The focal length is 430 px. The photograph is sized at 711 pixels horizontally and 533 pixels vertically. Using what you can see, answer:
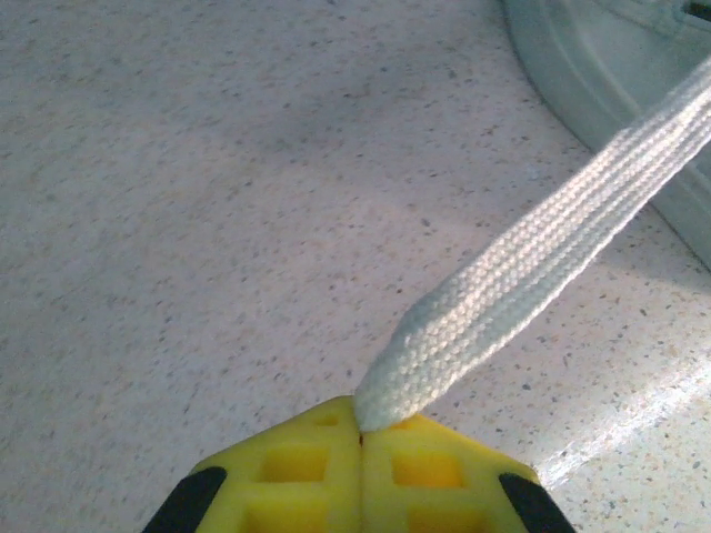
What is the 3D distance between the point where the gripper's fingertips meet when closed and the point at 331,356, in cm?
15.6

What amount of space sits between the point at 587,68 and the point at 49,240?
0.319 m

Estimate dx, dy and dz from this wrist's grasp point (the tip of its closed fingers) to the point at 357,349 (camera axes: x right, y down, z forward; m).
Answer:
(0.000, 0.013, 0.152)

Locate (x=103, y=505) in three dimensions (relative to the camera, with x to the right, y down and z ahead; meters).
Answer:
(-0.153, 0.146, 0.260)

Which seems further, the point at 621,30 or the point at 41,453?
the point at 41,453

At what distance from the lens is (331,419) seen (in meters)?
0.080

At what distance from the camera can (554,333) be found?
234 millimetres

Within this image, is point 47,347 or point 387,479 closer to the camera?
point 387,479

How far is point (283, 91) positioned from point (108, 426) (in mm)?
229

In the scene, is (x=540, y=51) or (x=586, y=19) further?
(x=540, y=51)

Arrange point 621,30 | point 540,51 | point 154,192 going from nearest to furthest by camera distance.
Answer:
point 621,30 < point 540,51 < point 154,192

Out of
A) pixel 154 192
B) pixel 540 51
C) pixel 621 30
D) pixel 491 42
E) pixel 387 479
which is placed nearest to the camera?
pixel 387 479

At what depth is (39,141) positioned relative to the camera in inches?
10.74

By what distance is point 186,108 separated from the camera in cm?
26.2

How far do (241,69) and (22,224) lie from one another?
0.171 metres

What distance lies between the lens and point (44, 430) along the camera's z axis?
0.873ft

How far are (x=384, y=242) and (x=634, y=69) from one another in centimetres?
14.2

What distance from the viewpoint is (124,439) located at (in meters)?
0.260

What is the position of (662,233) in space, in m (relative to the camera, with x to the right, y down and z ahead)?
(0.164, -0.017, 0.229)

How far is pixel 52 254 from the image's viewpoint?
26.9cm

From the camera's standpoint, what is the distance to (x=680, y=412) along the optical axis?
0.738ft

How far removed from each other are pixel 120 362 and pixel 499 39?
0.292 m

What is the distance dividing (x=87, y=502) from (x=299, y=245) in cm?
20.4

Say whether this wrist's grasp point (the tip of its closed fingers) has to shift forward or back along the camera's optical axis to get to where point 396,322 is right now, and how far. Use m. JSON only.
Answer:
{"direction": "forward", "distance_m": 0.150}

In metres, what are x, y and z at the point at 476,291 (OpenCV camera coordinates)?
(0.024, 0.005, 0.086)

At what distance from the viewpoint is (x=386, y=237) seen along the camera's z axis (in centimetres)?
24.6

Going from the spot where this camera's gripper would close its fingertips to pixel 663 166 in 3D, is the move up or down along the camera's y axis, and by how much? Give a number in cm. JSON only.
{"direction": "up", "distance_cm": 5.7}
